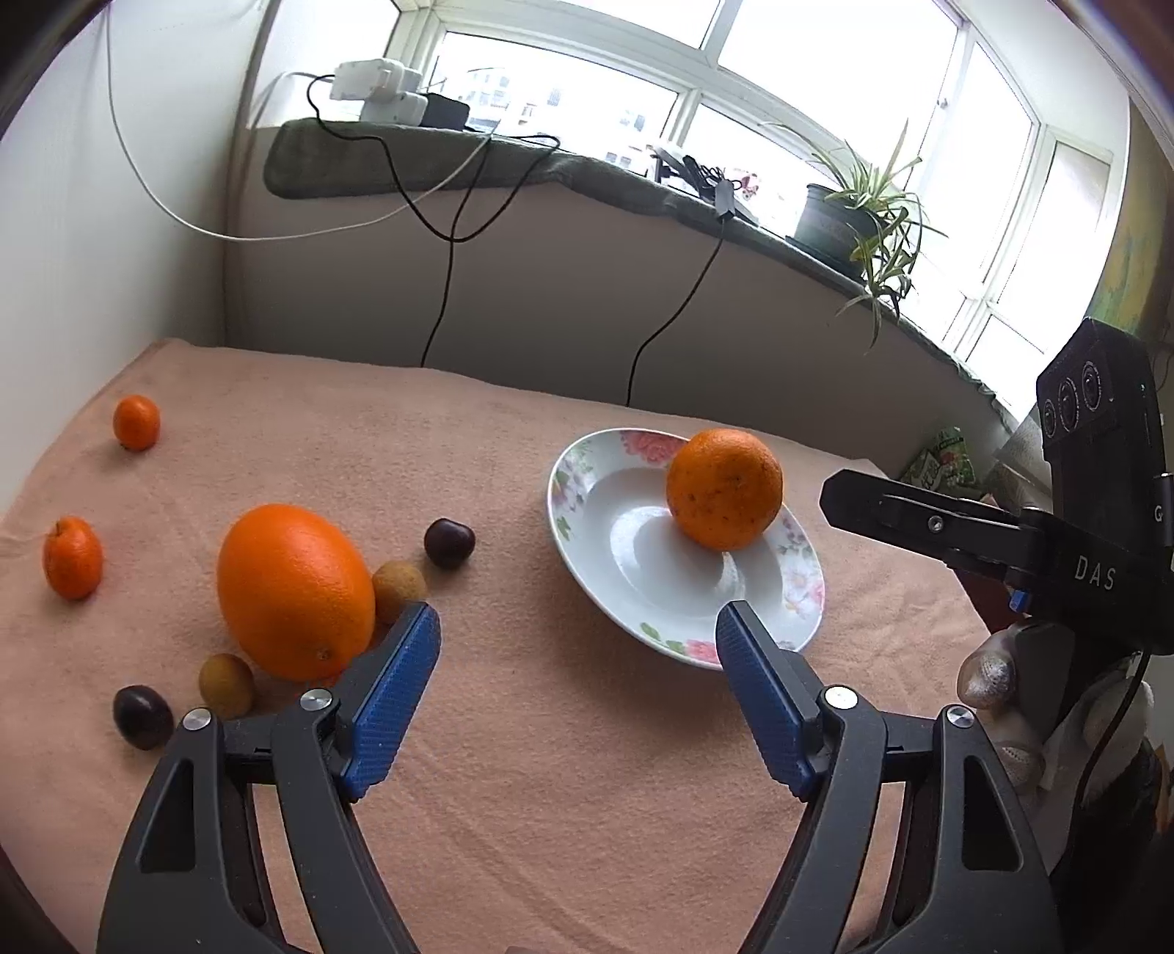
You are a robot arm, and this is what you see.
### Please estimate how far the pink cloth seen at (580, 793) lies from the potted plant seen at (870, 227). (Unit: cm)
about 63.9 centimeters

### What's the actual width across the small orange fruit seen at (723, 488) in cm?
about 7.3 centimeters

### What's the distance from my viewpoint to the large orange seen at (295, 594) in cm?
about 12.5 centimeters

